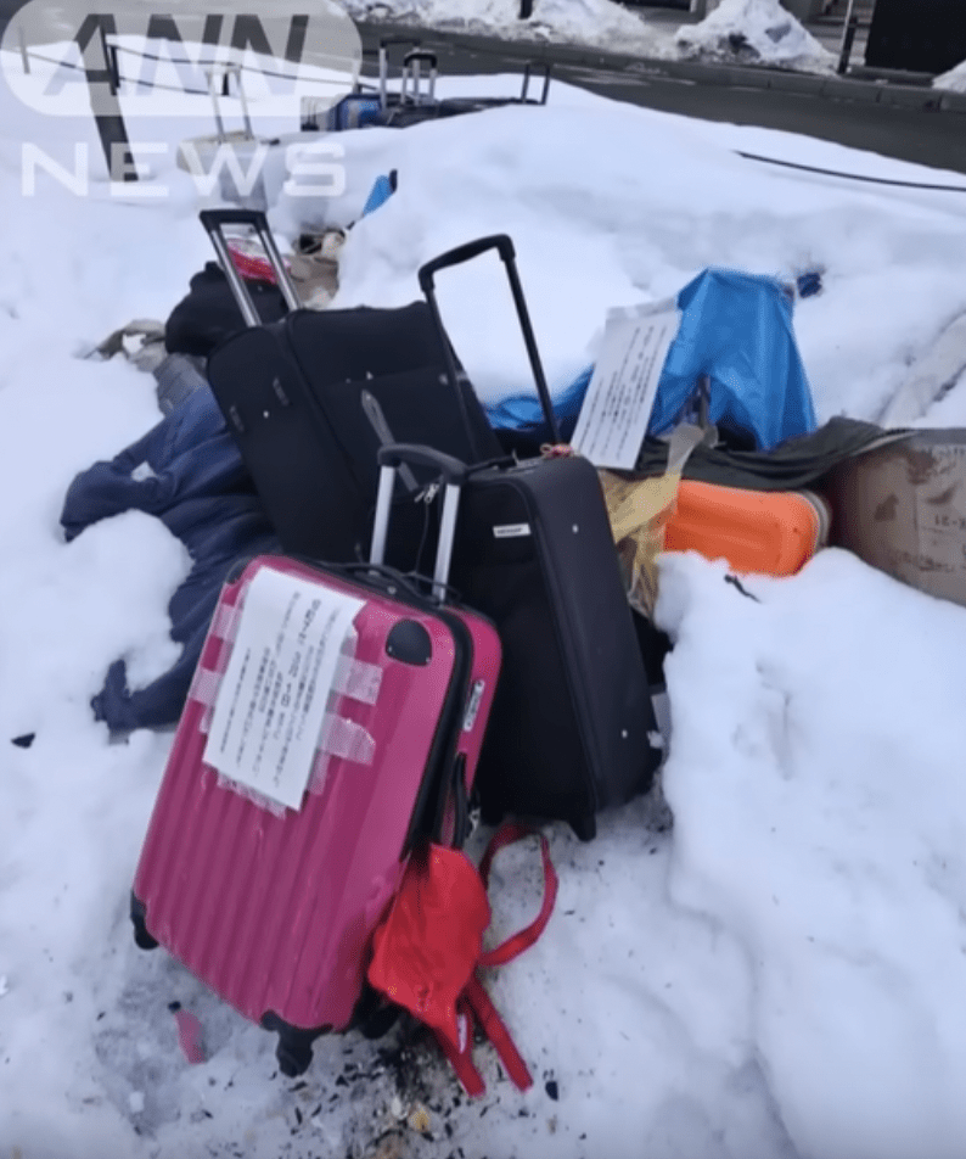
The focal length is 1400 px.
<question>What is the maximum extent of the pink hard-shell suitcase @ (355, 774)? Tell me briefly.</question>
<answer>It's about 0.80 metres long.</answer>
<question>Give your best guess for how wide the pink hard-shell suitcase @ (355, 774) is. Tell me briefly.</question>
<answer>About 0.41 metres.</answer>
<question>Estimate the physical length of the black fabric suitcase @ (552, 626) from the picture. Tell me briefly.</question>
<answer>I'd put the black fabric suitcase @ (552, 626) at 0.90 metres.</answer>
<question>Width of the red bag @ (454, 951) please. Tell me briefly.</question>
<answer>It measures about 0.21 metres.</answer>
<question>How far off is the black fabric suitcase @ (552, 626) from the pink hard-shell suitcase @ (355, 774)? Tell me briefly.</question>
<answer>They're about 0.38 metres apart.</answer>
